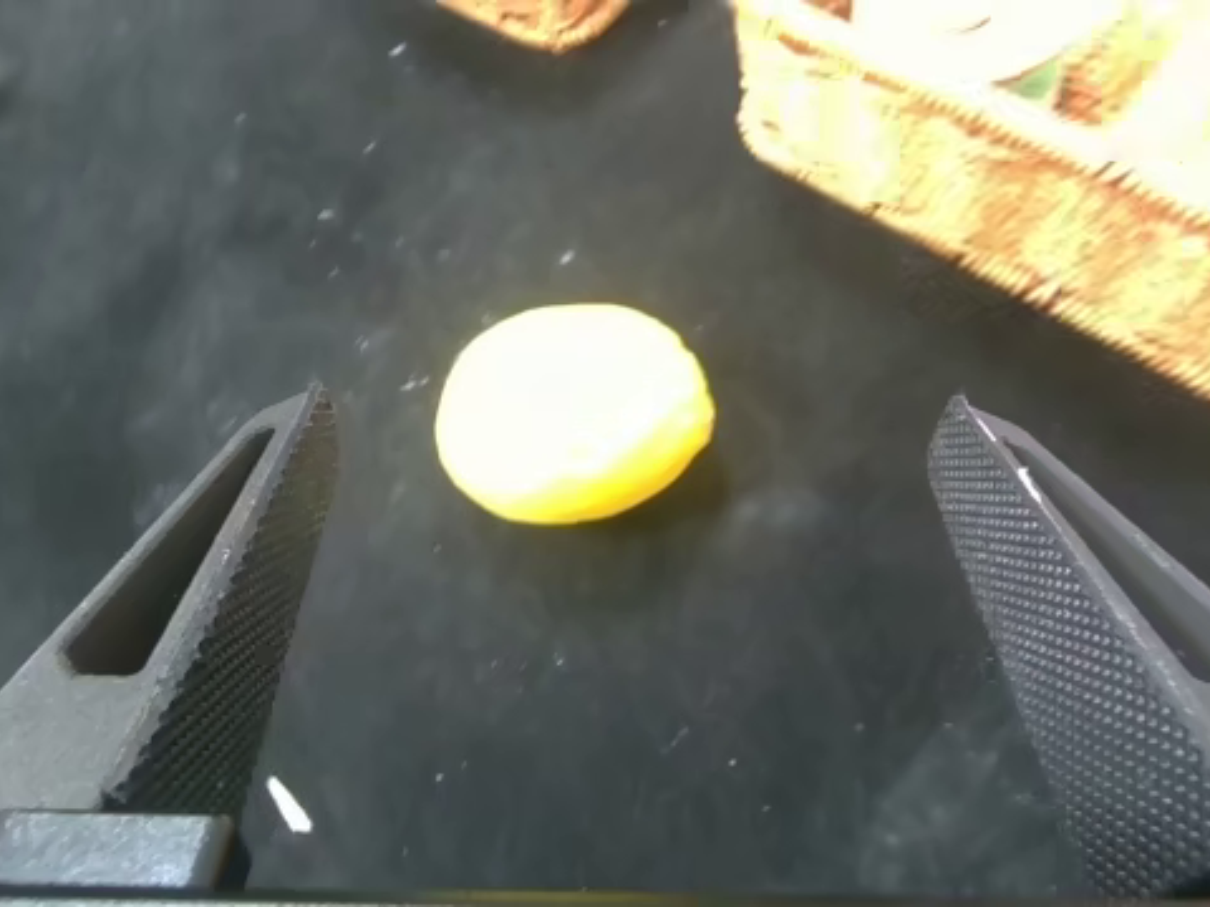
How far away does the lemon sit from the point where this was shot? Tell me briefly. Around 0.230 m.
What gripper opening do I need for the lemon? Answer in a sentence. It measures about 0.085 m.
